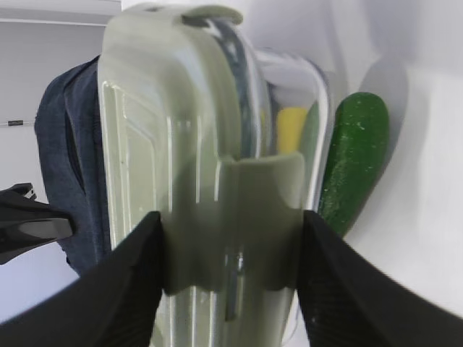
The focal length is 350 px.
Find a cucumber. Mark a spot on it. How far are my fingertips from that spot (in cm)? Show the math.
Where the fingertips would meet: pixel (229, 234), depth ≈ 12.1 cm
Cucumber: pixel (360, 133), depth ≈ 23.6 cm
Ahead = object depth − fingertip depth = 23.6 − 12.1 = 11.5 cm
Right of the fingertips ≈ 8.6 cm
Down from the fingertips ≈ -4.3 cm
Distance = √(ahead² + right² + down²) = √(11.5² + 8.6² + (-4.3)²) = 15.0 cm
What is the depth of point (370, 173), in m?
0.244
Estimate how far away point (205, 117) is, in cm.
9.4
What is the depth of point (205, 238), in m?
0.100
